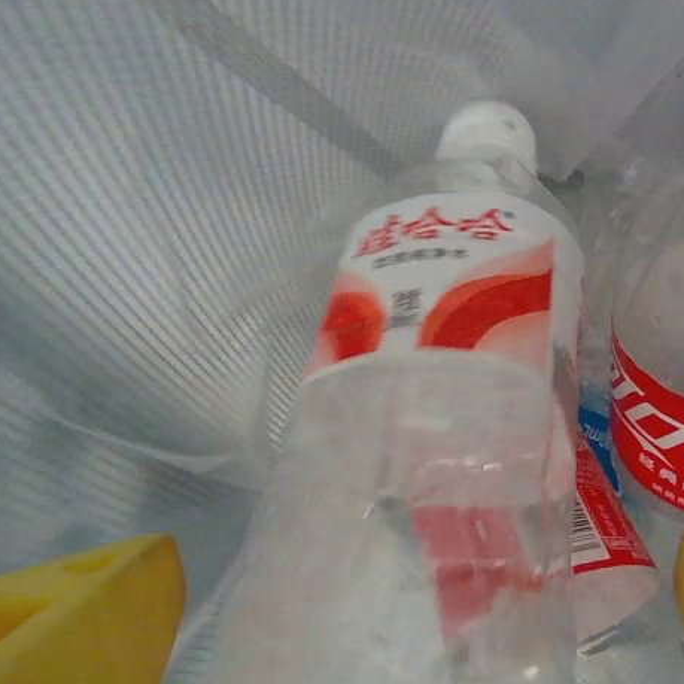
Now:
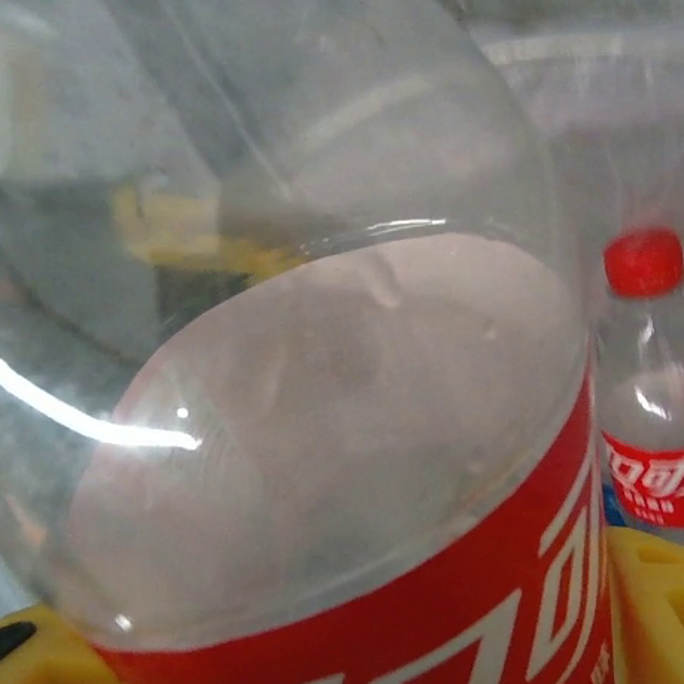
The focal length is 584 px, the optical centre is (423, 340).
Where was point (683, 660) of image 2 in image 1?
on the gripper
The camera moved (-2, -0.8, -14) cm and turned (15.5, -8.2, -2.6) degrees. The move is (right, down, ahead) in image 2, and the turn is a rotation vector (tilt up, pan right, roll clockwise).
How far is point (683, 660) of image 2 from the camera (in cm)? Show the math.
In image 1: it moves with the camera, so can't triangulate
Estimated depth ≈ 5.6 cm
